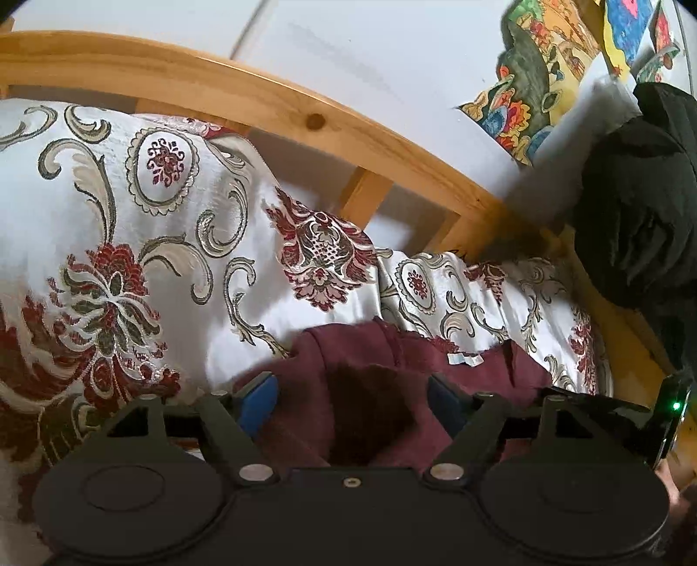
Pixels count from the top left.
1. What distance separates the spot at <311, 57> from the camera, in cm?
29.3 centimetres
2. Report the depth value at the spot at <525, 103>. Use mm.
429 millimetres
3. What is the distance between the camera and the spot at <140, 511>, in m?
0.040 metres
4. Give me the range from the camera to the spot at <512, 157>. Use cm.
50.9 centimetres
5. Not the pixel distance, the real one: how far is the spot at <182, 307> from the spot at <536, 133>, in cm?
63.1 centimetres
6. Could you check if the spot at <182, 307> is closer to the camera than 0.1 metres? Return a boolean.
False
